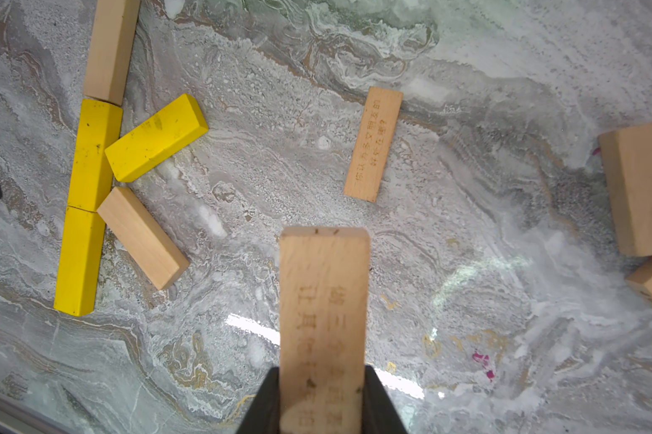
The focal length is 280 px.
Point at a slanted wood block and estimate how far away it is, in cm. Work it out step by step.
Position in the image: (143, 236)
Opposite edges: (108, 195), (176, 279)
Span in the image = √((176 - 108)² + (279 - 195)²) = 108 px
Real span ≈ 9.2 cm
Depth = focal length · real span / span in the image = 280 · 9.2 / 108 = 23.9 cm
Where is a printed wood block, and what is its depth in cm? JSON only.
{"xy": [322, 306], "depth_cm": 7.8}
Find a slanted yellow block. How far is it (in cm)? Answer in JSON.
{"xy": [156, 138], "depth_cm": 23.6}
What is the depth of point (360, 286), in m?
0.077
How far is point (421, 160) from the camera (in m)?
0.211
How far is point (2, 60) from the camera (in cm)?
28.4
